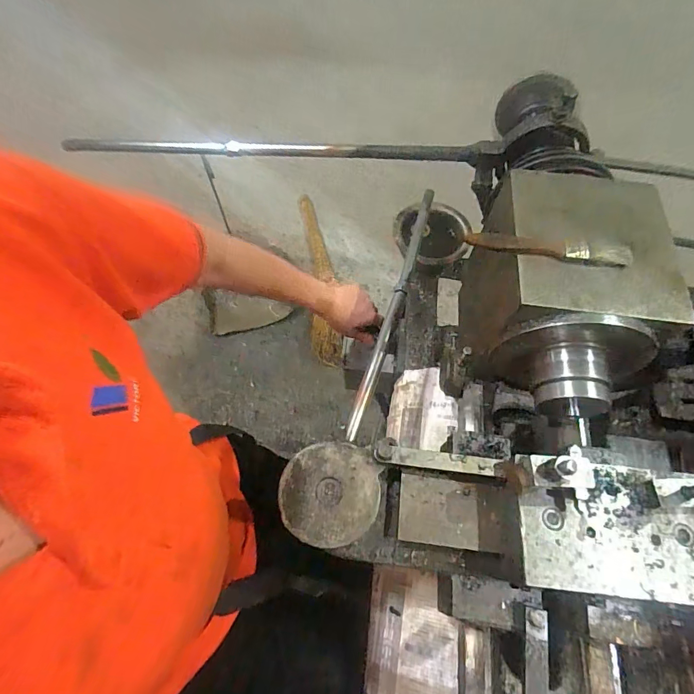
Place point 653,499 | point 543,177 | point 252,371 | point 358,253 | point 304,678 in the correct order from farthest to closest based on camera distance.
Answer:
point 358,253 → point 252,371 → point 304,678 → point 543,177 → point 653,499

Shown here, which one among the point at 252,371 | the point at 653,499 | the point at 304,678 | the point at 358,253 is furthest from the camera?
the point at 358,253

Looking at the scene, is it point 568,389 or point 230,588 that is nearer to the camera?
point 568,389

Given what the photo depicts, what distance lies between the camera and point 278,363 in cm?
146.0

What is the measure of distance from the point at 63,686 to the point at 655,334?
0.491 meters

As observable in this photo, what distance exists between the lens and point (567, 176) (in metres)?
0.448

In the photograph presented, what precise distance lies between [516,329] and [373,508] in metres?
0.226

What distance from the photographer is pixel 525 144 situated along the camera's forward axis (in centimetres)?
54.0

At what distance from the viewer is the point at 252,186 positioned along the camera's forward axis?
1.771 metres

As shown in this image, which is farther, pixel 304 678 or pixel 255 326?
pixel 255 326

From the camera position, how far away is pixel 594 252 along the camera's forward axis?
15.28 inches

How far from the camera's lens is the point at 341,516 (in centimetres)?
40.2

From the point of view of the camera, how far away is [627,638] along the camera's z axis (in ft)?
1.277

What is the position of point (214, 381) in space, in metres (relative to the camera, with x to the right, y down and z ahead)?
(-0.453, 0.119, 1.406)

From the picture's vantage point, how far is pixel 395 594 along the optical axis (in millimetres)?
521

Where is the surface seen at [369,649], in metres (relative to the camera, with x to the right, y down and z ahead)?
(0.028, 0.372, 0.505)

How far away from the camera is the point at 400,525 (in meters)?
0.410

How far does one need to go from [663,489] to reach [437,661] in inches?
12.03

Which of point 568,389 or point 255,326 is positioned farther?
point 255,326

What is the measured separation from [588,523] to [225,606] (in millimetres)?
399

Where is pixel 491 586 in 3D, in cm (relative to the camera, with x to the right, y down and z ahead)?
(14.3, 23.7, 40.6)

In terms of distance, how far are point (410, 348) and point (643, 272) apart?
35.7 centimetres

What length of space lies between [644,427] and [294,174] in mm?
1725
